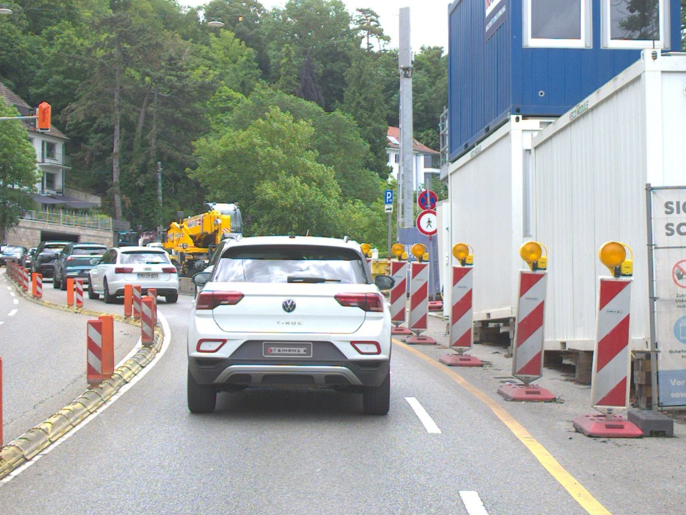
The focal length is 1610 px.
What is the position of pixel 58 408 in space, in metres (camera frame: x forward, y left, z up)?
(14.81, 2.61, -1.37)

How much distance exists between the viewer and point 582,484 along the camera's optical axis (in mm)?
10400

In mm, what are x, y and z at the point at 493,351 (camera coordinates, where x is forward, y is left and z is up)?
(23499, -2188, -1356)

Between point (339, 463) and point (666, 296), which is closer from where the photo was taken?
point (339, 463)

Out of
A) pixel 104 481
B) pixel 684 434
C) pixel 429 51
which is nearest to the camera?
pixel 104 481

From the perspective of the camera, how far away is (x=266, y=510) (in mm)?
9202

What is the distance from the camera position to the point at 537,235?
22.4 metres

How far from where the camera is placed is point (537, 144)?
22.5 m

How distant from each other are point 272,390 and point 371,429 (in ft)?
2.89

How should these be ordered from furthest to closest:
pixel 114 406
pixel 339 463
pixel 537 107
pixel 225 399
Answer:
pixel 537 107 > pixel 114 406 > pixel 225 399 > pixel 339 463

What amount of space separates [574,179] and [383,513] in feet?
34.7

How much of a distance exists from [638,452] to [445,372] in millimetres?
6919

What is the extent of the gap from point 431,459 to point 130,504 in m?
2.85

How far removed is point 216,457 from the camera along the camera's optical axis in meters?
11.4

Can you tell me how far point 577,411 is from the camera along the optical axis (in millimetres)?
15303

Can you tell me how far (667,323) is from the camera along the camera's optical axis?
588 inches

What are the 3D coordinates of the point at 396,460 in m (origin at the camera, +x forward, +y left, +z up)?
(11.43, -0.38, -1.42)

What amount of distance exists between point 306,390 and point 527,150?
10.0 meters

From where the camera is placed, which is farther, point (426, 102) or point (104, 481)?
point (426, 102)

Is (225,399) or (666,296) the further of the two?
(666,296)

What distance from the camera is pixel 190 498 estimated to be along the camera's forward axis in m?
9.73

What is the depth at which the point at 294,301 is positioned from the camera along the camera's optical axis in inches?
515

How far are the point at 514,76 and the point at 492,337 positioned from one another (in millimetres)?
4189
